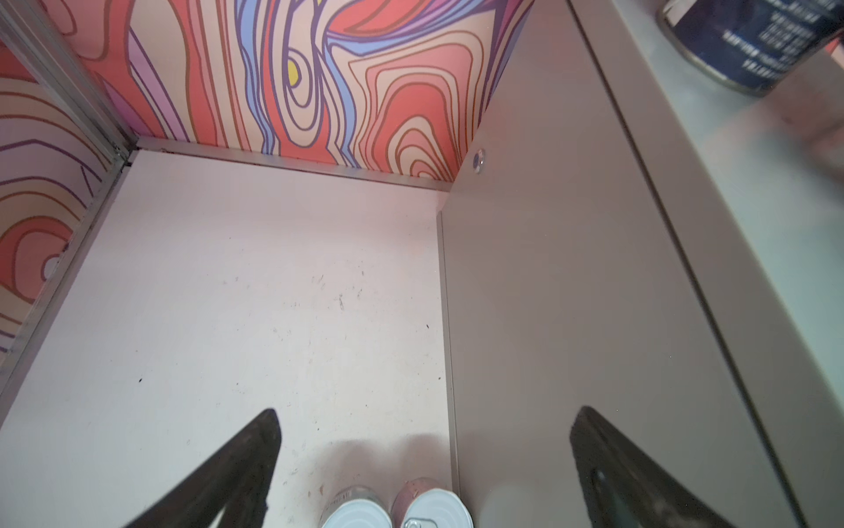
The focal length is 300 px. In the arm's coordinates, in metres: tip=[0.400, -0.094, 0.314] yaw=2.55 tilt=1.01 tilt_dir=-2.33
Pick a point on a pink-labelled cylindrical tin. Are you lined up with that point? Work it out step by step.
Pink-labelled cylindrical tin: at (426, 504)
Going straight down, the gripper lands at: (359, 439)
Gap right in the image ≈ 0.065 m
Gap up in the image ≈ -0.052 m
Image right, in the arm's axes = (cos(yaw), sin(yaw)) = (cos(2.55), sin(2.55)) = (-0.830, 0.558)
Image up, in the arm's axes = (-sin(yaw), cos(yaw)) = (-0.558, -0.830)
Move = gap right * image right + gap up * image up = 0.065 * (-0.830, 0.558) + (-0.052) * (-0.558, -0.830) = (-0.025, 0.079) m
New position = tip + move = (0.400, -0.094) + (-0.025, 0.079) = (0.375, -0.015) m
Length of the move = sqrt((-0.025)^2 + 0.079^2) = 0.083 m
Lined up (within 0.02 m)? 0.083 >= 0.02, so no
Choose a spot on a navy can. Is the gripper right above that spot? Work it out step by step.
Navy can: at (745, 41)
Going straight down, the gripper lands at: (359, 439)
Gap right in the image ≈ 0.139 m
Gap up in the image ≈ 0.146 m
Image right, in the arm's axes = (cos(yaw), sin(yaw)) = (cos(2.55), sin(2.55)) = (-0.830, 0.558)
Image up, in the arm's axes = (-sin(yaw), cos(yaw)) = (-0.558, -0.830)
Move = gap right * image right + gap up * image up = 0.139 * (-0.830, 0.558) + 0.146 * (-0.558, -0.830) = (-0.197, -0.044) m
New position = tip + move = (0.400, -0.094) + (-0.197, -0.044) = (0.203, -0.138) m
Length of the move = sqrt((-0.197)^2 + (-0.044)^2) = 0.202 m
Lined up (within 0.02 m)? 0.202 >= 0.02, so no
